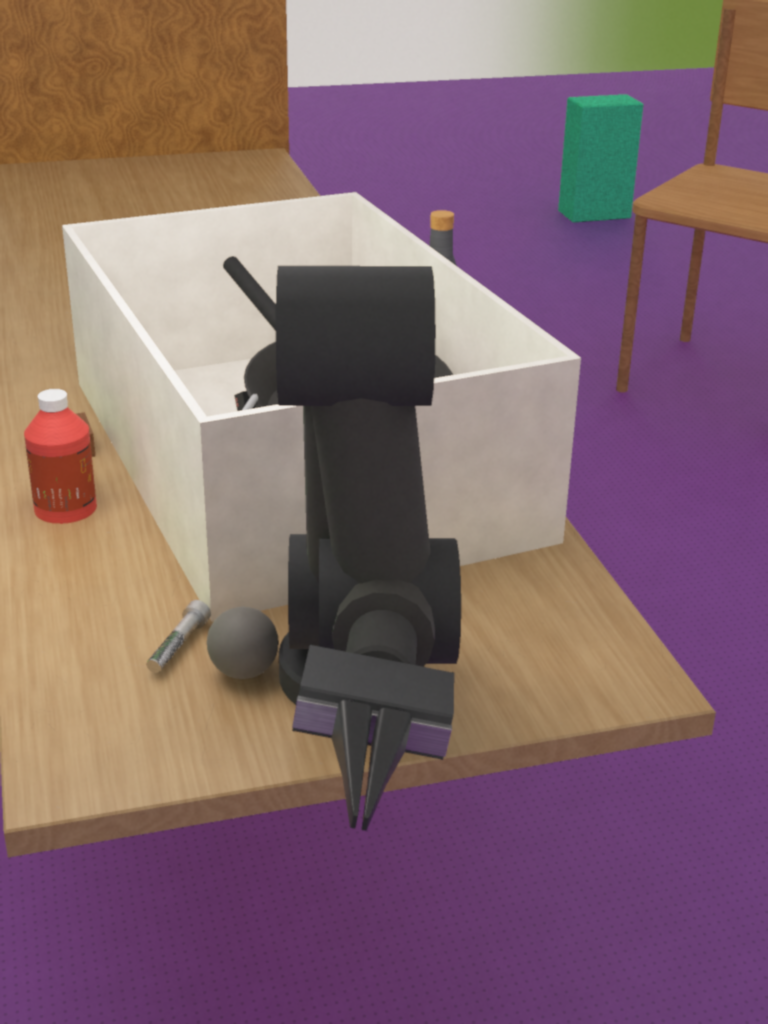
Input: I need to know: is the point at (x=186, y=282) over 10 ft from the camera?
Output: no
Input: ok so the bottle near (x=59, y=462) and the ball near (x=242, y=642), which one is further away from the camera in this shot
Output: bottle
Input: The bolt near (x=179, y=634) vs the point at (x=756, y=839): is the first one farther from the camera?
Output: no
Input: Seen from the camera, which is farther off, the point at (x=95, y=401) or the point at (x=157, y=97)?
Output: point at (x=157, y=97)
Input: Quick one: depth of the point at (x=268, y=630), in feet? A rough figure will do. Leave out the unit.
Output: 4
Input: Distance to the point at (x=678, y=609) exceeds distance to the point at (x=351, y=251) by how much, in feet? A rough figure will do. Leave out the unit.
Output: 2
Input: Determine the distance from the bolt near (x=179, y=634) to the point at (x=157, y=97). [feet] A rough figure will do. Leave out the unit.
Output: 6
